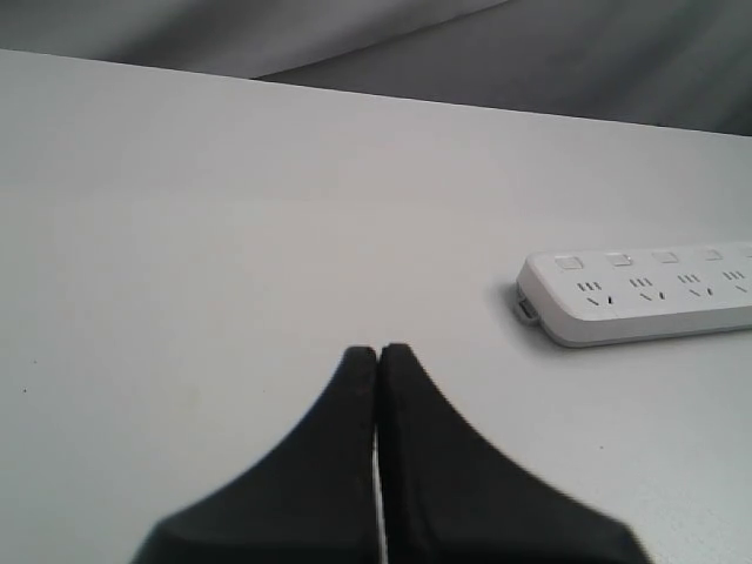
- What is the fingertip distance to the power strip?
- about 29.3 cm
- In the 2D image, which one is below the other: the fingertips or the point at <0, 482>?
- the point at <0, 482>
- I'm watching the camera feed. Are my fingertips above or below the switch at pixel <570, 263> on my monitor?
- below
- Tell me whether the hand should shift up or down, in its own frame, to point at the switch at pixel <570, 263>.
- down
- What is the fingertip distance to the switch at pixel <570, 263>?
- about 31.7 cm
